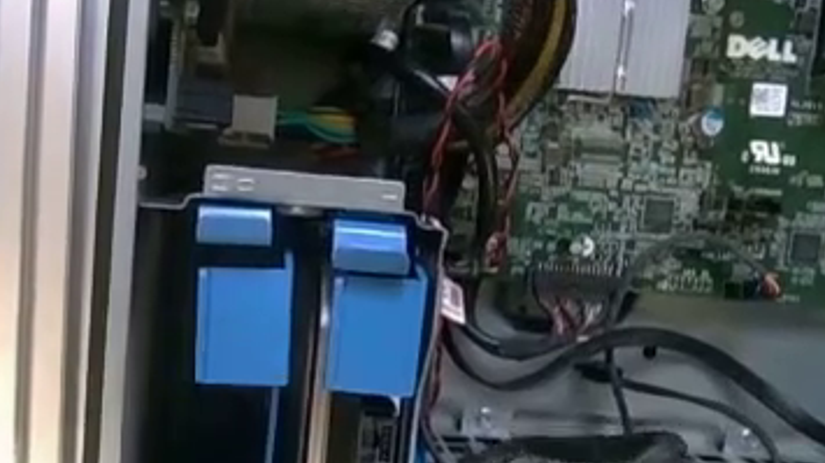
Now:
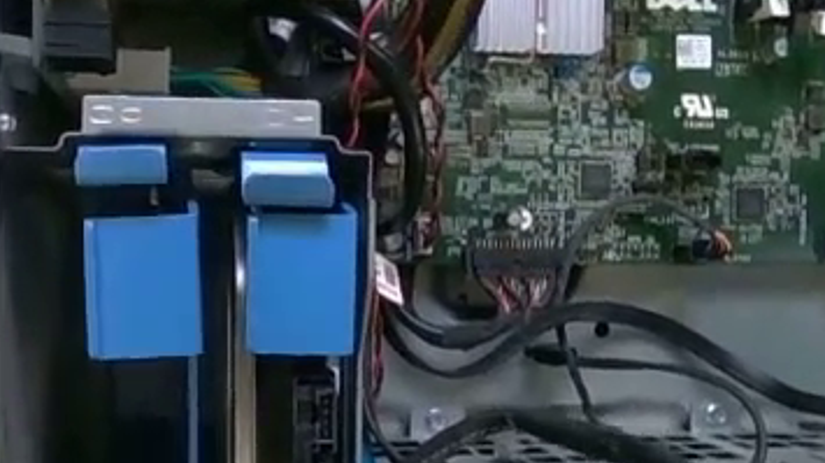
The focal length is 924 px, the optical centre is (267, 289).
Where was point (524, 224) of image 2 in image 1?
[585, 251]
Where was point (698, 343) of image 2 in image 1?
[740, 372]
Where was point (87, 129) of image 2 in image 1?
[207, 192]
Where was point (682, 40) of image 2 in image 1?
[758, 89]
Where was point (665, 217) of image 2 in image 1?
[722, 254]
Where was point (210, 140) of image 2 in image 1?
[308, 207]
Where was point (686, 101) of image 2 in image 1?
[755, 147]
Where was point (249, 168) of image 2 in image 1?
[340, 235]
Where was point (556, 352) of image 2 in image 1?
[603, 370]
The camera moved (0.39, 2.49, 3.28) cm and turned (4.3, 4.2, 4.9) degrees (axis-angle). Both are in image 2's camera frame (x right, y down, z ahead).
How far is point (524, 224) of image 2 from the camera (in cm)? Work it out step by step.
Match in image 1: (585, 251)
Lens distortion: small
With the camera's turn undone = (585, 251) rotated by (-4.3, -4.2, -4.9) degrees = (509, 297)
Parallax in y = 297 − 224 = 73 px
Pixels from centre = 297 − 289 = 8 px
Depth = (focal length × move down − pixels from centre × move ahead) ÷ parallax = (924 × 2.49 − 8 × 3.28) ÷ 73 = (2300.76 − 26.24) ÷ 73 = 2274.52 ÷ 73 = 31.2 cm
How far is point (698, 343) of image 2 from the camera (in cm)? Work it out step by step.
Match in image 1: (740, 372)
Lens distortion: small
With the camera's turn undone = (740, 372) rotated by (-4.3, -4.2, -4.9) degrees = (669, 401)
Parallax in y = 401 − 343 = 58 px
Pixels from centre = 401 − 289 = 112 px
Depth = (focal length × move down − pixels from centre × move ahead) ÷ parallax = (924 × 2.49 − 112 × 3.28) ÷ 58 = (2300.76 − 367.36) ÷ 58 = 1933.4 ÷ 58 = 33.3 cm
